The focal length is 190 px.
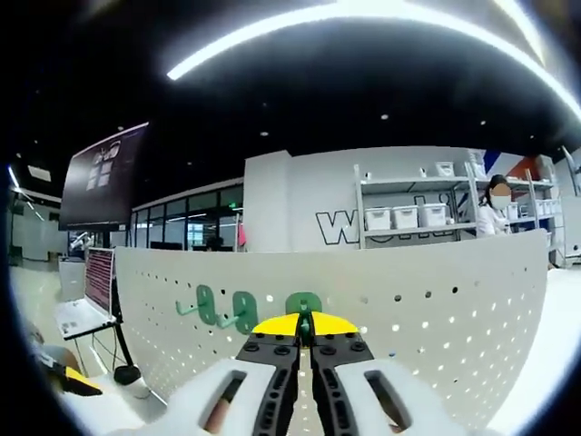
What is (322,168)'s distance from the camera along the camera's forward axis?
2801mm

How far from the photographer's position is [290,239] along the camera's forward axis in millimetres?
2743

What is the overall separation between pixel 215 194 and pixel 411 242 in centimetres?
360.7

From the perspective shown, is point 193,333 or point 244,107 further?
point 244,107

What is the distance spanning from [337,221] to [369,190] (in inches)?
25.80

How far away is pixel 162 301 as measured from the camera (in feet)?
0.638

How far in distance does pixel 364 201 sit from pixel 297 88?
65.72 inches

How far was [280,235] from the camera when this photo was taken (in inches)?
102.57

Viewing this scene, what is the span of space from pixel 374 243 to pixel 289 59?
2418 mm

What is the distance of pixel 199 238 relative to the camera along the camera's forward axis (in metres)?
3.610

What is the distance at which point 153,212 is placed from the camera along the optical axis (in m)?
4.156

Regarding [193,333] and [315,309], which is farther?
[193,333]

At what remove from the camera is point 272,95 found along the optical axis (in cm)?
181.1

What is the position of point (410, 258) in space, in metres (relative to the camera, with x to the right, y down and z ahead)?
(0.081, 0.026, 0.125)

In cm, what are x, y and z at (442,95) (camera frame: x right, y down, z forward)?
(169.6, -153.7, 144.1)

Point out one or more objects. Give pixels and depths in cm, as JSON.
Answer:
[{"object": "pegboard", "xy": [436, 309], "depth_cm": 11.3}]

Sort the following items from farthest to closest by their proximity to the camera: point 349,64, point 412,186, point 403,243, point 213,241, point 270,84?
point 213,241, point 403,243, point 412,186, point 270,84, point 349,64

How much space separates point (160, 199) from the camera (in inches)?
157.74
